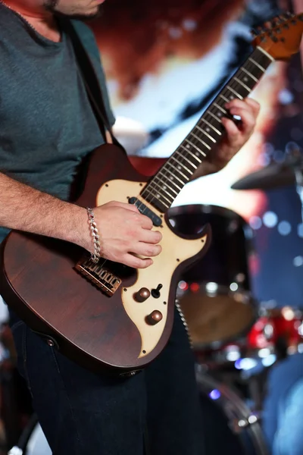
Question: The silver bracelet located at 94,236 and the bridge of guitar located at 98,275: distance in m? Return JSON.
Answer: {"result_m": 0.08}

Question: I want to know how far the silver bracelet located at 94,236 is from the camera. I need it in m. Return JSON.
Answer: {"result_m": 1.52}

Question: Okay, and how long is the bridge of guitar in m? Return JSON.
Answer: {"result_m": 0.08}

